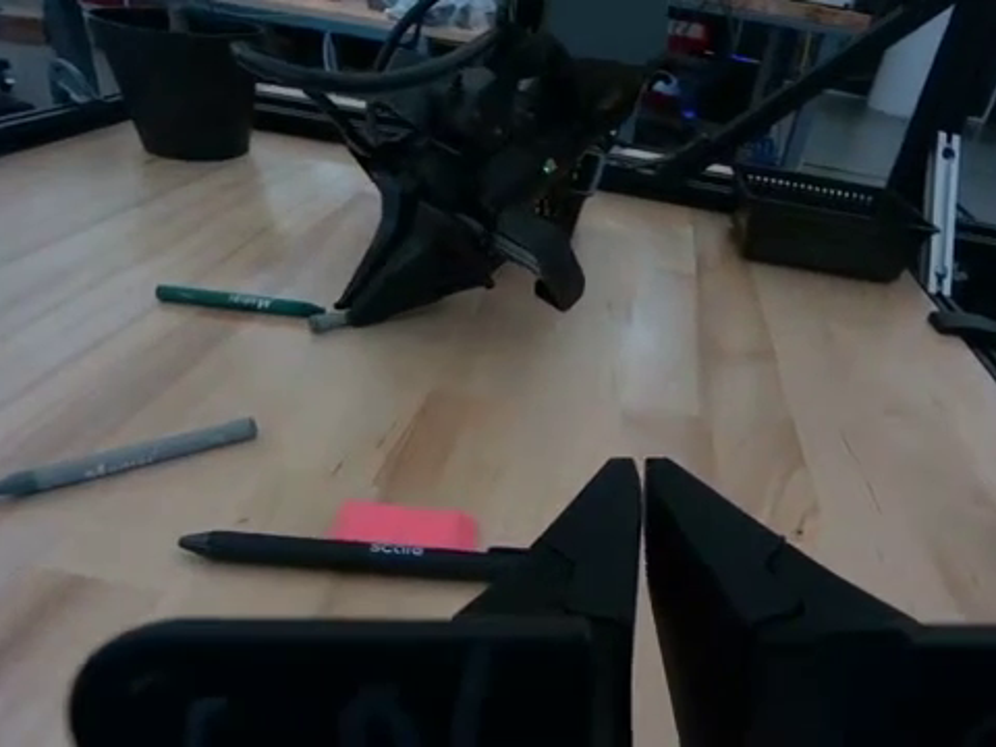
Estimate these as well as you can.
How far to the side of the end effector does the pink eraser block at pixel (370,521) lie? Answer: 0.091 m to the left
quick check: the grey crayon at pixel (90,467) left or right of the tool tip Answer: left
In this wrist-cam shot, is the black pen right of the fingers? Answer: no
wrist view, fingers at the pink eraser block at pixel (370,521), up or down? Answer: down
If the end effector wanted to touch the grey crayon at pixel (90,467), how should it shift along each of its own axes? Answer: 0.199 m to the left; 0.061 m down; 0.128 m forward
